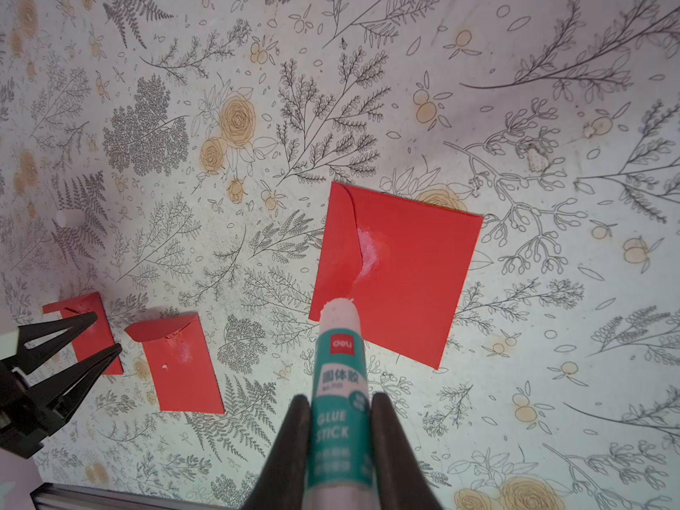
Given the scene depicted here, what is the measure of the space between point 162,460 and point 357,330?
1.466 feet

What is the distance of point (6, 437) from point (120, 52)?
34.7cm

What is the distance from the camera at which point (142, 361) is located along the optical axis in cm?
37.2

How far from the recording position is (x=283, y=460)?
6.9cm

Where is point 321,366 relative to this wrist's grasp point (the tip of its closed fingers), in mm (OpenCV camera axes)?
(-6, -14, 1)

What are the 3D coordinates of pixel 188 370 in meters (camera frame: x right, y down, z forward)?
(-0.178, 0.126, 0.336)

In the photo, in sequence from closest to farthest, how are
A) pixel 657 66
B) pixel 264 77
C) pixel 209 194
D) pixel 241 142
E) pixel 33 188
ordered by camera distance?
1. pixel 657 66
2. pixel 264 77
3. pixel 241 142
4. pixel 209 194
5. pixel 33 188

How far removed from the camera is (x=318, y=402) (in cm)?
8.7

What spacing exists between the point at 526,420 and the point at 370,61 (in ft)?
0.848

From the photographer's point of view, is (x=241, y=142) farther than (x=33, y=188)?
No

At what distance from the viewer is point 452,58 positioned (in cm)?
17.9

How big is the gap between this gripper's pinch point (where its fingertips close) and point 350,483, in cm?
2.9

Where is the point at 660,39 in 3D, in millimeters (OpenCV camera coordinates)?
(162, -102, 143)

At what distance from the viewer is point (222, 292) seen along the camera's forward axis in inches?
11.54

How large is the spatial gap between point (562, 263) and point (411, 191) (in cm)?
10.2

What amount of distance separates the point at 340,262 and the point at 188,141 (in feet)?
0.612

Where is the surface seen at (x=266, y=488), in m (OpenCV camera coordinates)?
(-0.016, 0.047, 0.062)

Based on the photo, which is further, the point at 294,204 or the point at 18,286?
the point at 18,286

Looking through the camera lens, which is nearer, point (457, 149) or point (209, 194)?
point (457, 149)

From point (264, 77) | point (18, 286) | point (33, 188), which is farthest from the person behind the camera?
point (18, 286)

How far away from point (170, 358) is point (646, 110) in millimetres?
455

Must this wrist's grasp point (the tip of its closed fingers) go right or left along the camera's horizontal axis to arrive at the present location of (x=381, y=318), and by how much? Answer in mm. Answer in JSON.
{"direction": "right", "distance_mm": 33}

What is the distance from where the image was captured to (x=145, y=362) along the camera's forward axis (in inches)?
14.55

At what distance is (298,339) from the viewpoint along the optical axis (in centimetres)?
26.7

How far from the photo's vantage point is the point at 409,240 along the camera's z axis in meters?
0.209

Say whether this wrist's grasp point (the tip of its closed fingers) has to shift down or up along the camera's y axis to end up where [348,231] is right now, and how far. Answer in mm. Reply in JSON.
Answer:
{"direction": "up", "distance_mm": 67}

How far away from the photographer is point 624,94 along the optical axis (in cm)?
15.2
